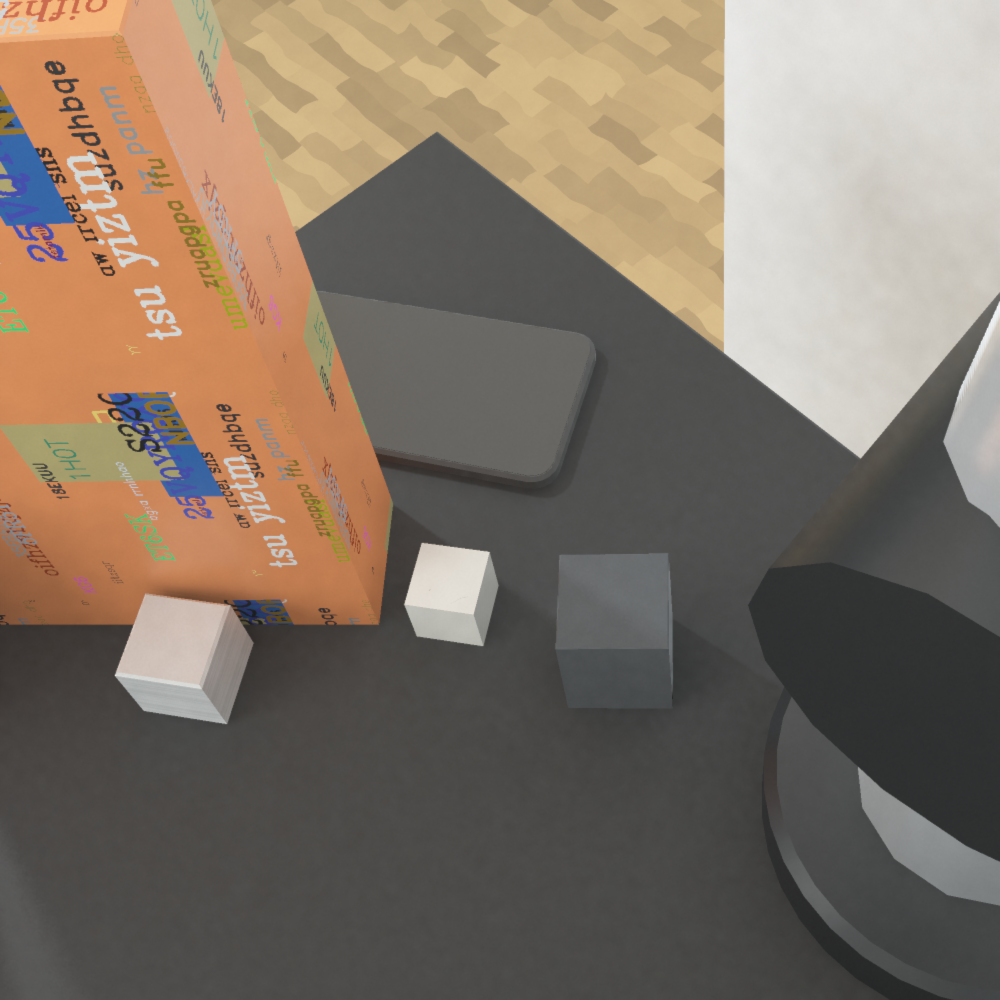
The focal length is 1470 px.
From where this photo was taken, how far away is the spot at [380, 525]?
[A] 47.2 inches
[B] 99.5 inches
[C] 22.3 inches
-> [C] 22.3 inches
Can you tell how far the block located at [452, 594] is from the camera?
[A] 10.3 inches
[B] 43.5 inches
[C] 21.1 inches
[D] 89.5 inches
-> [C] 21.1 inches
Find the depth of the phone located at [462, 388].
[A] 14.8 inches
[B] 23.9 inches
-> [B] 23.9 inches
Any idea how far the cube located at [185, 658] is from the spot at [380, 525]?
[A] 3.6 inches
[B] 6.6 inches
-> [A] 3.6 inches
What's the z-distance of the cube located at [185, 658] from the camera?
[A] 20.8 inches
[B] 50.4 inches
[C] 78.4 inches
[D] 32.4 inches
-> [A] 20.8 inches
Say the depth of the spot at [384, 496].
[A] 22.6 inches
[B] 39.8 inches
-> [A] 22.6 inches
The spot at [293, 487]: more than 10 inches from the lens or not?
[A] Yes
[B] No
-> [A] Yes
